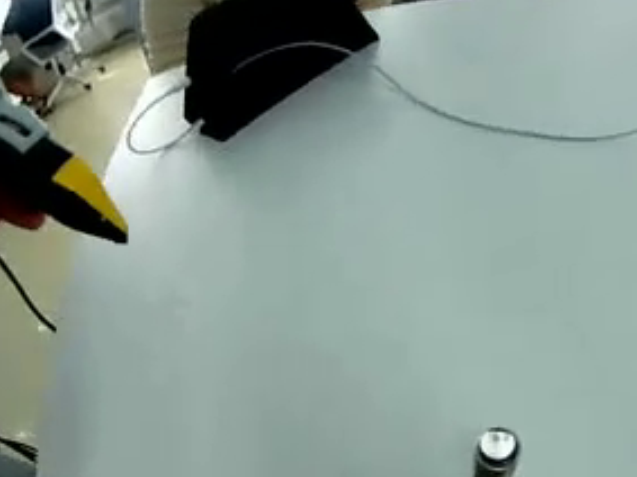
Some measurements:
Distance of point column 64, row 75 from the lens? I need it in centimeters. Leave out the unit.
342.3

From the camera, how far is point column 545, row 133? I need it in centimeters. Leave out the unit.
32.8

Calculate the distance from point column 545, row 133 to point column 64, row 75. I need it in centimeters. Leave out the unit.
411.0

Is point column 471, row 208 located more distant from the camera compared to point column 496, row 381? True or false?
true

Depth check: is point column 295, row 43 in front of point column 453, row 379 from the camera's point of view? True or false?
false

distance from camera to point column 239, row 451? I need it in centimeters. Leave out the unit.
21.7

